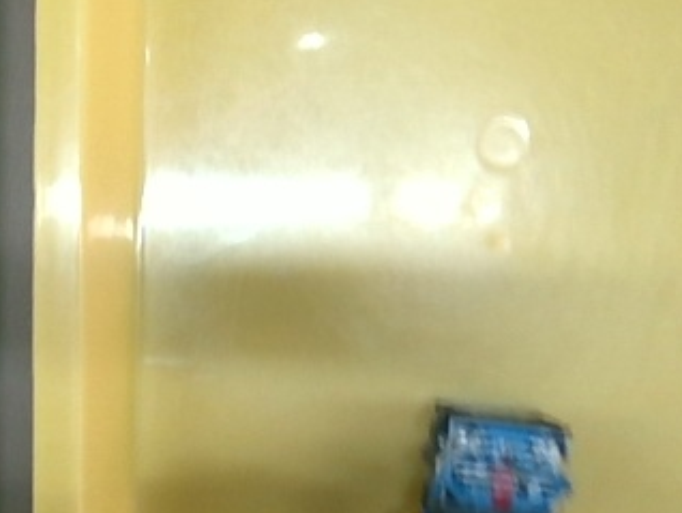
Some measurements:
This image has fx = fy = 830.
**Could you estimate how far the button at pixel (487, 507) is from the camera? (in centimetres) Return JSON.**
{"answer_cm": 23.0}

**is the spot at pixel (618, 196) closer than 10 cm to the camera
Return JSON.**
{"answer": false}

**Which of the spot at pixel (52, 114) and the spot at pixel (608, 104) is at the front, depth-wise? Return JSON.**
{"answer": "spot at pixel (52, 114)"}

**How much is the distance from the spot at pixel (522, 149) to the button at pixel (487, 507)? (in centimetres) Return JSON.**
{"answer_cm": 10.4}

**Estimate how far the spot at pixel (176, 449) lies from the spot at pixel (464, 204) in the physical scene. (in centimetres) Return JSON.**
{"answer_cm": 11.4}

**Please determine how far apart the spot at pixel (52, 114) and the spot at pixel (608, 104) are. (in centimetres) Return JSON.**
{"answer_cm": 16.1}

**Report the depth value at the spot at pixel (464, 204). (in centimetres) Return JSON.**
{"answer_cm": 25.5}

